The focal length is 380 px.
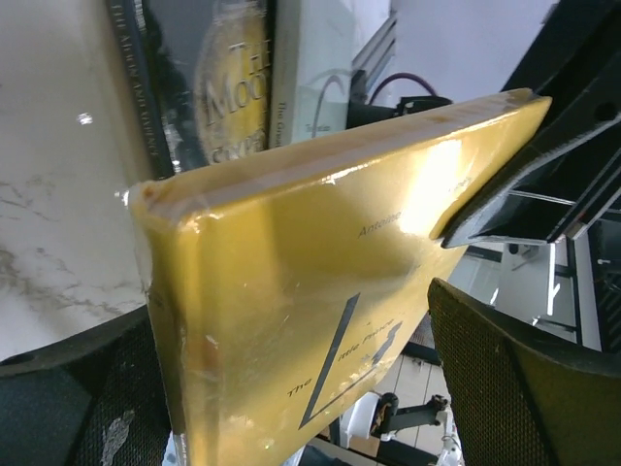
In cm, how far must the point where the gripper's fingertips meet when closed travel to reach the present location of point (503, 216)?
8.8

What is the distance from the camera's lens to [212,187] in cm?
6.5

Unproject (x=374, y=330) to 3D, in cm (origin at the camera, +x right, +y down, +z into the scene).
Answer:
(2.5, 4.1, 16.4)

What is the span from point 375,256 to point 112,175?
13.3cm

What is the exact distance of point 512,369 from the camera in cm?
8.0

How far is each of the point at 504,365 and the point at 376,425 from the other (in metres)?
0.966

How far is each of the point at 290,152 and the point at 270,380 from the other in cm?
7.1

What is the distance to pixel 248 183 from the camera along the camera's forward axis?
0.067m

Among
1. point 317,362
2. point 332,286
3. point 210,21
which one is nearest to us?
point 332,286

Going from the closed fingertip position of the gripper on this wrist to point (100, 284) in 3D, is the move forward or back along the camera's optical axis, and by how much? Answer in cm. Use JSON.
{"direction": "forward", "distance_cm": 3.5}

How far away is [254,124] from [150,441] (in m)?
0.193

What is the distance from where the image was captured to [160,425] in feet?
0.351

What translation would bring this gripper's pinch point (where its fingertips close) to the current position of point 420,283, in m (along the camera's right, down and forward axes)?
(0.049, 0.004, 0.022)

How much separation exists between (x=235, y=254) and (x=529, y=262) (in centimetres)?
101.1

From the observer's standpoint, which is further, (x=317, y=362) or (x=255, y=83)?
(x=255, y=83)

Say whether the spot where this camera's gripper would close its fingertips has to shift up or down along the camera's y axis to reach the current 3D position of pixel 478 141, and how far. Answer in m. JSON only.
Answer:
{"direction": "up", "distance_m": 0.047}

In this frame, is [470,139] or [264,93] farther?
[264,93]

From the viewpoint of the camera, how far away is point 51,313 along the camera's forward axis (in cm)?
16.3

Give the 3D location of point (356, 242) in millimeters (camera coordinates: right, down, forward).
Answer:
(11, 2, 100)

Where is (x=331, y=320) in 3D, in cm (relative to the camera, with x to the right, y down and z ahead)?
(0.5, 2.7, 12.1)

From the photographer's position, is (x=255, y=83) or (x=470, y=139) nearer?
(x=470, y=139)

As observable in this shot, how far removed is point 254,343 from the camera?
0.093m

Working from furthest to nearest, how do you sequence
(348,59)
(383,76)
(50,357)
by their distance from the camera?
(383,76)
(348,59)
(50,357)

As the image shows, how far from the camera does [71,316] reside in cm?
17.3

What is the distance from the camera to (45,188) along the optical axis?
0.487 feet

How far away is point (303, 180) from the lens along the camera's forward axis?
72 mm

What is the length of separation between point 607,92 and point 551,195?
45 millimetres
